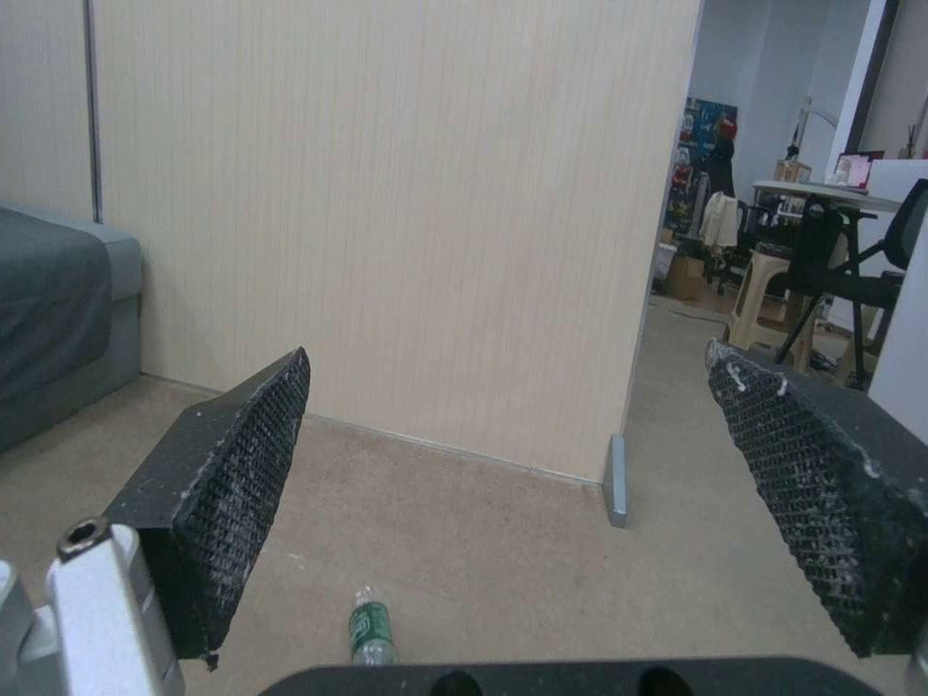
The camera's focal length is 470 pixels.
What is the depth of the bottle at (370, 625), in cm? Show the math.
Real size ≈ 5.5 cm
Opposite edges: (348, 629), (388, 623)
Size in the image = √((388 − 348)² + (629 − 623)²) = 40 px
Distance from the camera = focal length × real size / size in the image = 470 × 5.5 / 40 = 64.6 cm
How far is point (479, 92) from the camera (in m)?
0.958
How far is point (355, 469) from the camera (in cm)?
100.1
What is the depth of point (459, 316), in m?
1.068
